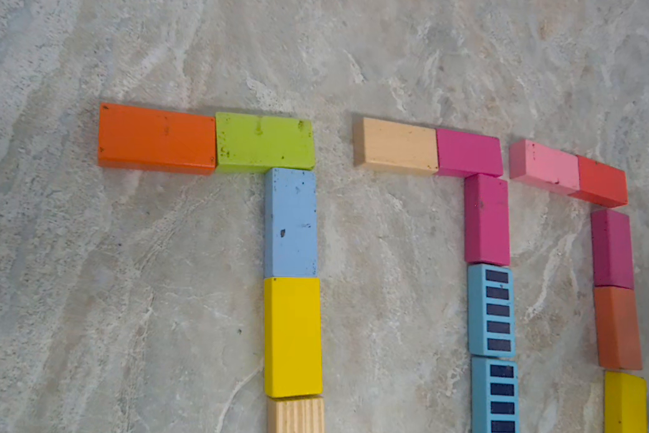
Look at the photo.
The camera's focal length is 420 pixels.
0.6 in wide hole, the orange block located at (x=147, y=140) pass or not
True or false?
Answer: false
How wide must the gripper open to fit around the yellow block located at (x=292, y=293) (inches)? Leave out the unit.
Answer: 1.3
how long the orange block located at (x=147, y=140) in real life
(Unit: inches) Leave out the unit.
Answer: 2.4
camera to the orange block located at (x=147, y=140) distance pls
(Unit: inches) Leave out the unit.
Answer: 8.8
